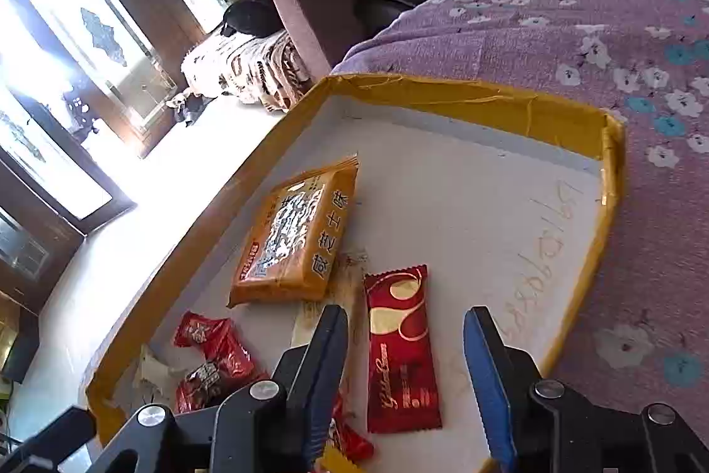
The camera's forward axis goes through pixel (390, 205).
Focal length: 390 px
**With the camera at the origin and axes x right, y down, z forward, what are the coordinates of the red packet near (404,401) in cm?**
[0.1, 8.5, 16.4]

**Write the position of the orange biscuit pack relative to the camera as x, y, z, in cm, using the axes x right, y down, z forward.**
[-6.3, 2.2, 20.9]

